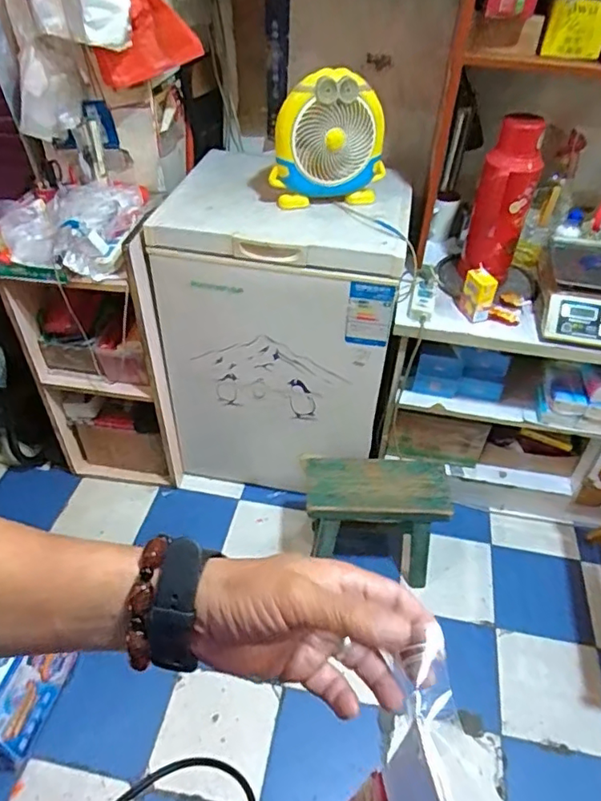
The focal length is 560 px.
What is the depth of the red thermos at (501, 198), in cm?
132.0
